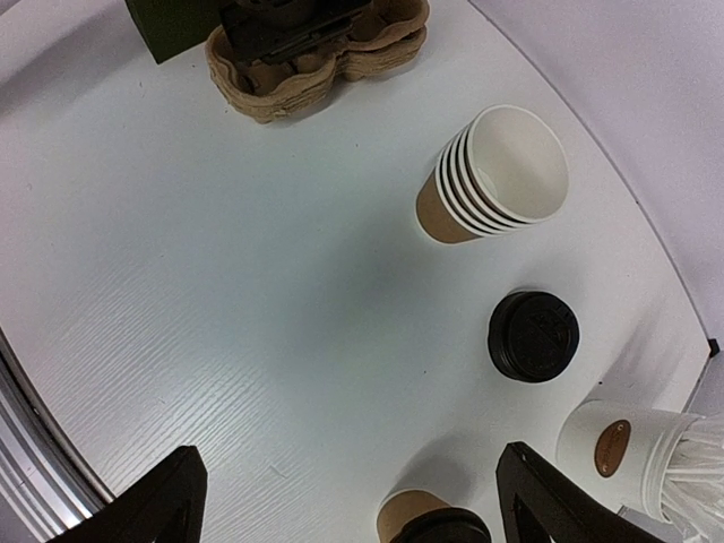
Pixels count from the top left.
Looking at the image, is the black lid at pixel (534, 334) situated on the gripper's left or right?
Right, I think.
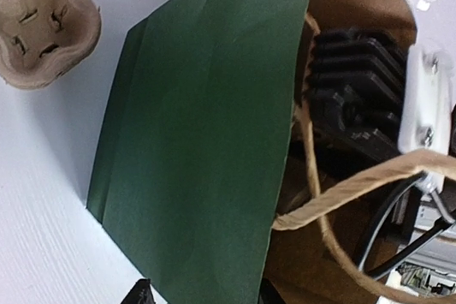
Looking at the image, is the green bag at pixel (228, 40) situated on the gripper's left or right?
Right, I think.
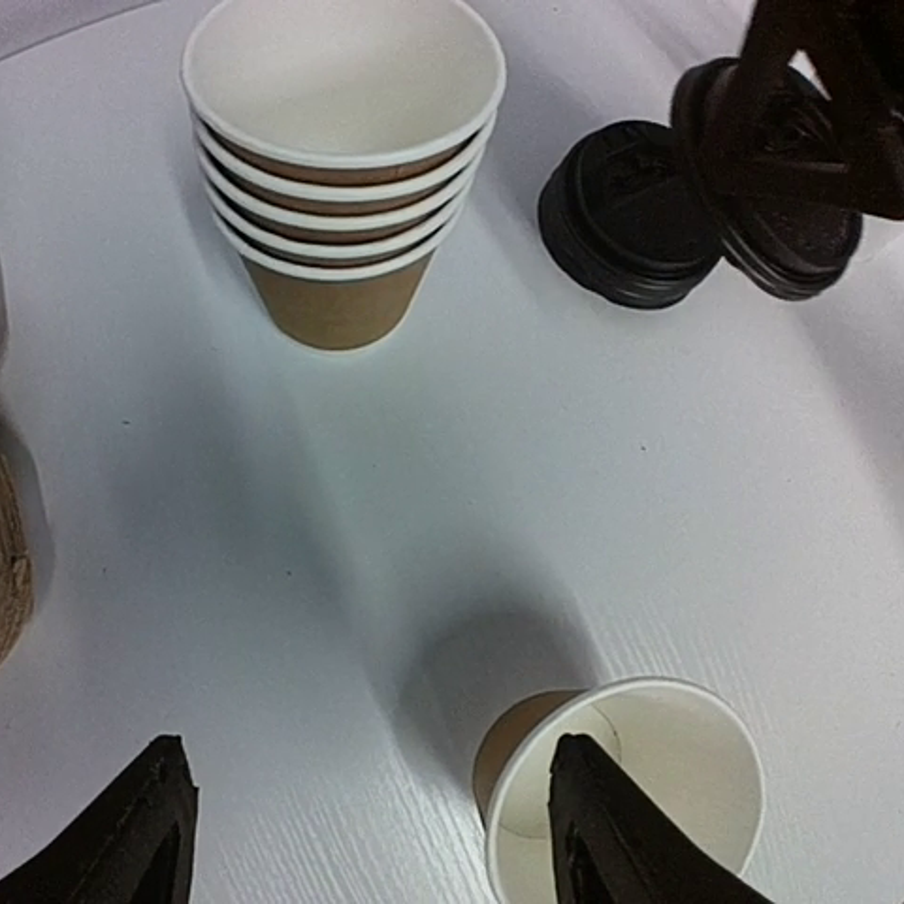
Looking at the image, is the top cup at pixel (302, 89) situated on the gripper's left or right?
Left, I think.
